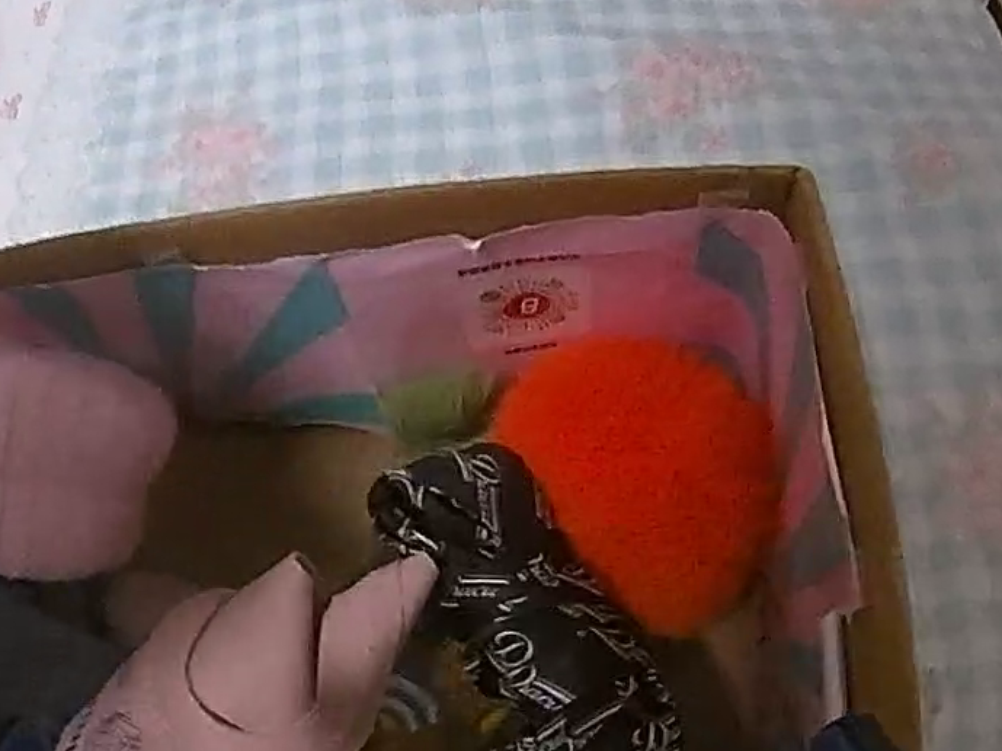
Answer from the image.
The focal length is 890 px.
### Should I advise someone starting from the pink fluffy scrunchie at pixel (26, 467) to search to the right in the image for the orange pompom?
Yes

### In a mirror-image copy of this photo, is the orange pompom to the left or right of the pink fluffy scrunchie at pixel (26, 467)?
Left

